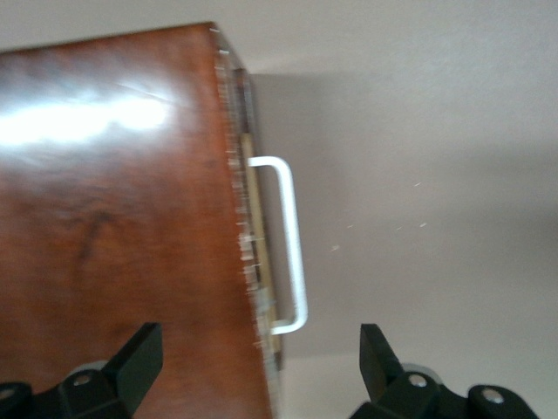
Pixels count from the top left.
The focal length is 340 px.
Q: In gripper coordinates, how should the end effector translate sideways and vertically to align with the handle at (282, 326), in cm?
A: right by 1.0 cm, down by 5.6 cm
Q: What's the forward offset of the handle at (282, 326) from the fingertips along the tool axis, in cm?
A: roughly 14.4 cm
